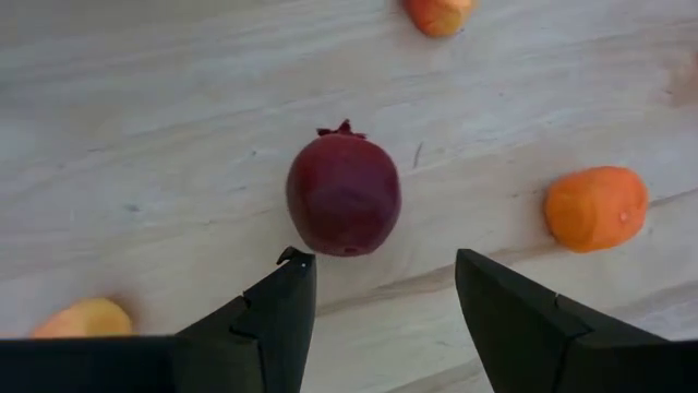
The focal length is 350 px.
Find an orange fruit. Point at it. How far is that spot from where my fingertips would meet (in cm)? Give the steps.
Where the fingertips would meet: pixel (384, 261), depth ≈ 11.0 cm
Orange fruit: pixel (596, 207), depth ≈ 15.5 cm
Forward = object depth - fingertip depth = 15.5 - 11.0 = 4.5 cm
Right of the fingertips ≈ 9.8 cm
Down from the fingertips ≈ -1.6 cm
Straight-line distance = √(forward² + right² + down²) = √(4.5² + 9.8² + (-1.6)²) = 10.9 cm
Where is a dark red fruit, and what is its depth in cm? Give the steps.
Position in the image: (344, 197)
Edges: (295, 156), (388, 234)
Apparent size = √((388 - 295)² + (234 - 156)²) = 121 px
Real size ≈ 4.6 cm
Depth = focal length · real size / apparent size = 350 · 4.6 / 121 = 13.3 cm
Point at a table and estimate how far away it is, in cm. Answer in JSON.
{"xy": [132, 130], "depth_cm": 15.5}
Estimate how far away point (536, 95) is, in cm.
18.5
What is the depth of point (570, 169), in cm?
18.6
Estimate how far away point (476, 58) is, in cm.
18.1
